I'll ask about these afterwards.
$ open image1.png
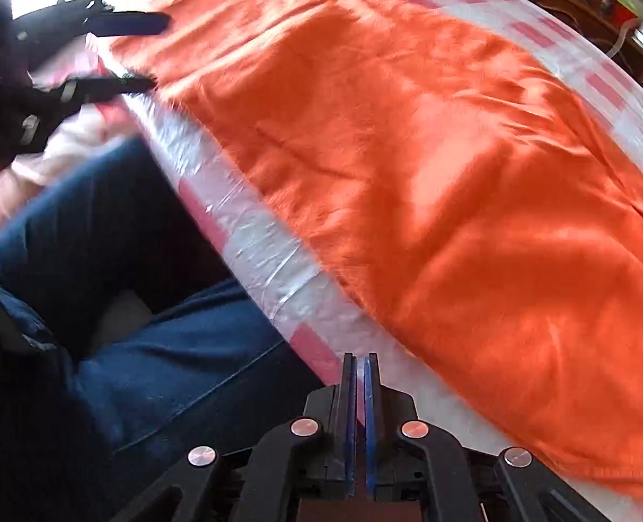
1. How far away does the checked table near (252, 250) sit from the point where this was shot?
15.6 cm.
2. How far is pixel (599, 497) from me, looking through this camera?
9.4 cm.
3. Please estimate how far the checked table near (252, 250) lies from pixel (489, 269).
11.4 cm.
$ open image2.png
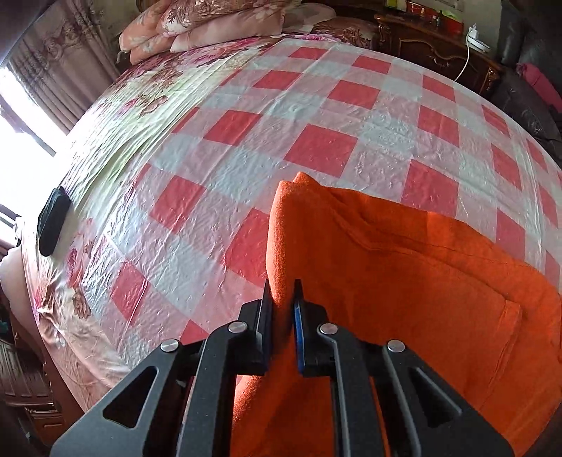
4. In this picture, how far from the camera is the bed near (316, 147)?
19.8 cm.
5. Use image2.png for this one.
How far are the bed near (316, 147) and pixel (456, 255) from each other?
15.7 cm.
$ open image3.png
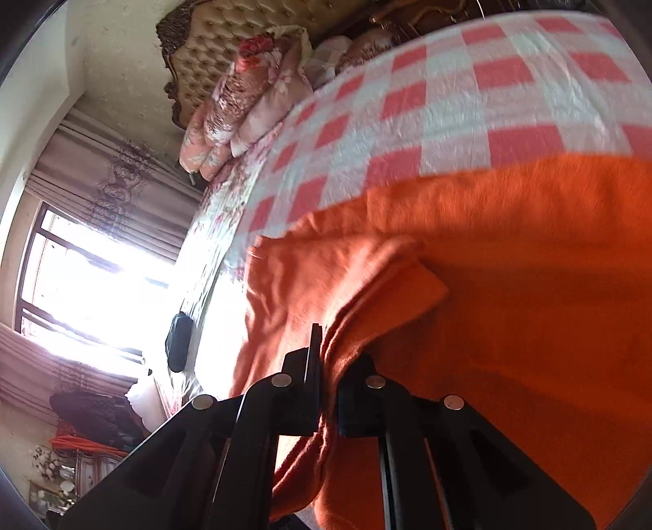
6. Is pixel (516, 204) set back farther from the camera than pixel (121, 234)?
No.
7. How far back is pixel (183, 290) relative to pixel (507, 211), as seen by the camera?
109.8 cm.
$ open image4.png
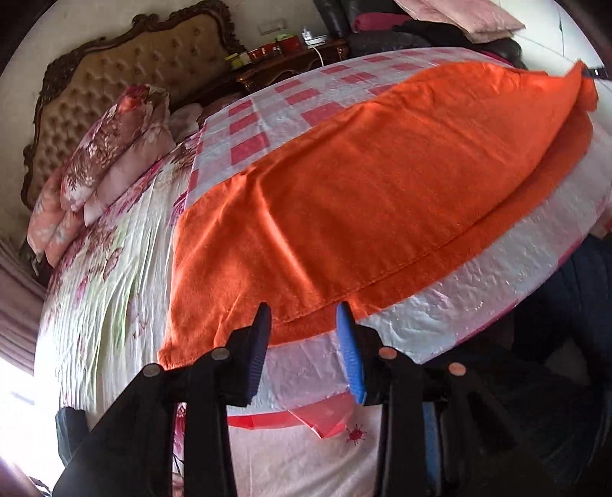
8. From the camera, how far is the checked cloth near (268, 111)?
35.5 cm.
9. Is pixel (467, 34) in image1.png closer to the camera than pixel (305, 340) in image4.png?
No.
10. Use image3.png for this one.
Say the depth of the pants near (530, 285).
8.9 cm.
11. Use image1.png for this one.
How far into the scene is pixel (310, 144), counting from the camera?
17.5 cm.
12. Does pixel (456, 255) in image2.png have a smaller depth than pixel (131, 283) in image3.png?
Yes.
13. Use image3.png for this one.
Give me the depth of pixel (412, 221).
14.0 cm.
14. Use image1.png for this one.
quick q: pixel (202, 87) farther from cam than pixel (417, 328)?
Yes.
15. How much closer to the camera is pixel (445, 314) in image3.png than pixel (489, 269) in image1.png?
2.7 cm.
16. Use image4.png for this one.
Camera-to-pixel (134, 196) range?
73.5 cm.
